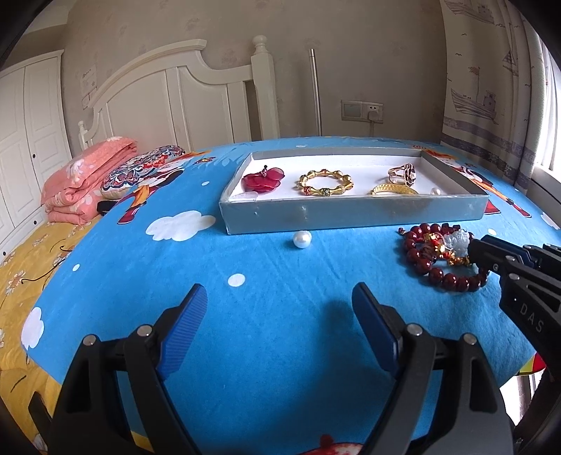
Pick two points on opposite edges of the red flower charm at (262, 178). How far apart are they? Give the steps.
Actual size ~ 2.7 cm
Opposite edges: (259, 171), (269, 191)
Apparent size = sqrt((269 - 259)**2 + (191 - 171)**2) = 22 px
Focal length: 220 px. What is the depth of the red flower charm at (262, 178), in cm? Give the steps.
Distance from the camera = focal length * actual size / apparent size = 220 * 2.7 / 22 = 27.0 cm
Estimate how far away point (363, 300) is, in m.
0.099
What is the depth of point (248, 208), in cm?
18.0
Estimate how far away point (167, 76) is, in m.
0.746
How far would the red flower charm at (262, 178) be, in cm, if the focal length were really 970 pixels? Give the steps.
Distance from the camera = focal length * actual size / apparent size = 970 * 2.7 / 22 = 119.0 cm
